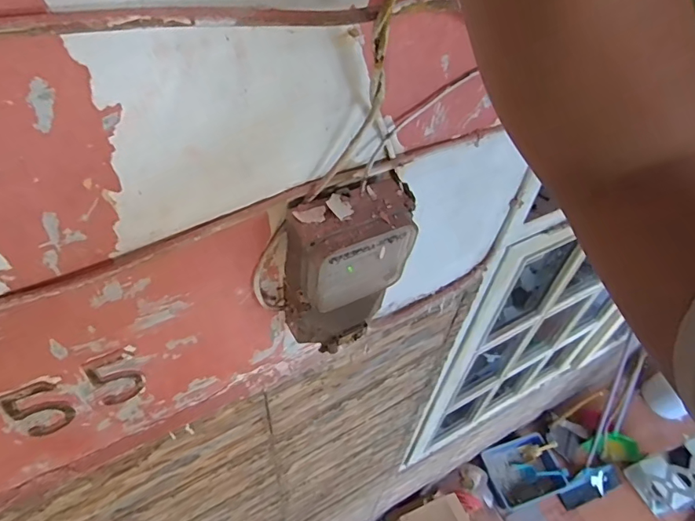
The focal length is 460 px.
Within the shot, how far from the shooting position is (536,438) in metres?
2.467

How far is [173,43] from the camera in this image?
0.310m

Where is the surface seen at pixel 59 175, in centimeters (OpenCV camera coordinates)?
(-21.1, -6.2, 33.6)

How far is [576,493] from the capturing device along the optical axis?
89.22 inches

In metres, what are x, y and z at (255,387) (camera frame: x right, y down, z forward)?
(-0.137, 0.189, 0.686)

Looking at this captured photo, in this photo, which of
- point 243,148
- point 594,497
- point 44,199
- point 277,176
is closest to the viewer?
point 44,199

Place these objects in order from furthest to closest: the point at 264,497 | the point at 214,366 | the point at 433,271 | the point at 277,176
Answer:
the point at 264,497
the point at 433,271
the point at 214,366
the point at 277,176

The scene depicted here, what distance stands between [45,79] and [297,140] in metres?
0.201

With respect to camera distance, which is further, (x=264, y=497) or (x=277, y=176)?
(x=264, y=497)

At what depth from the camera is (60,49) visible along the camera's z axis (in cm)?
28.1

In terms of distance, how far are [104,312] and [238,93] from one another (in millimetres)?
254

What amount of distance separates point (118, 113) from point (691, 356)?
0.364 m

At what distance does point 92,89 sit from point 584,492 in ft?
8.711

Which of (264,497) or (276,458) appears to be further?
(264,497)

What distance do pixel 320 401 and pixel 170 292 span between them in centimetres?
44.3

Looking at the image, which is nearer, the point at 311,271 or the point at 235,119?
the point at 235,119

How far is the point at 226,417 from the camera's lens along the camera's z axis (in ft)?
2.274

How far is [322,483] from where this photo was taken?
4.225 ft

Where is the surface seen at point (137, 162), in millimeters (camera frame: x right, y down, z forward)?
(-164, -77, 360)

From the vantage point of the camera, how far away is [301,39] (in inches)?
13.88

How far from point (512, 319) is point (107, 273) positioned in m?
0.975

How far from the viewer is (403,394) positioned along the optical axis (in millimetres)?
1061

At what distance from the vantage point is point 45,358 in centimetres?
45.2
